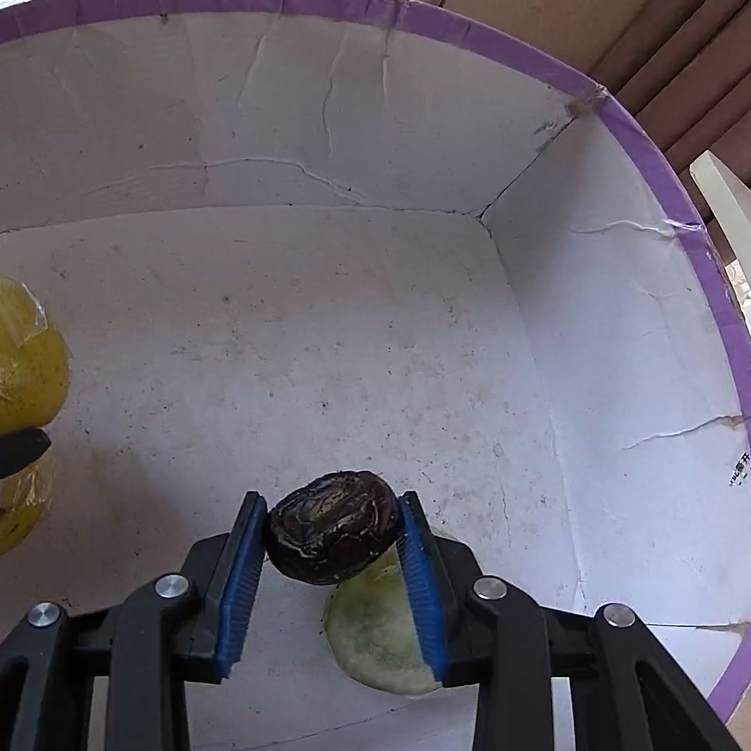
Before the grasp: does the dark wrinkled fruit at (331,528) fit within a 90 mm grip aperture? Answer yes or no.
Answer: yes
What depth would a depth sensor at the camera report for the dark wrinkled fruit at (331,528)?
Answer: 103 mm
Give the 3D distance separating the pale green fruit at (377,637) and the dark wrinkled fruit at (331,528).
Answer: 53 mm
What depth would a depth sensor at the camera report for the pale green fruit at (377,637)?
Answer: 126 mm
